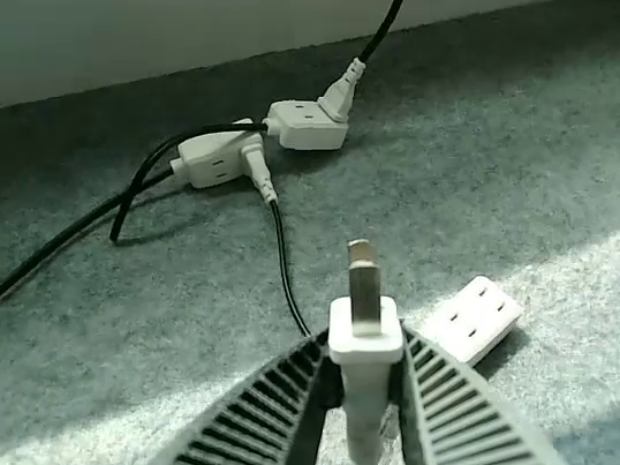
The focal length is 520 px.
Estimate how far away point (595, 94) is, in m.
0.415
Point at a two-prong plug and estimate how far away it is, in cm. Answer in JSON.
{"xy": [365, 323], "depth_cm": 11.4}
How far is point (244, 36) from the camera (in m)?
0.409
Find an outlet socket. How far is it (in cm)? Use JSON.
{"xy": [473, 319], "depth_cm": 26.2}
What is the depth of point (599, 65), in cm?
44.1
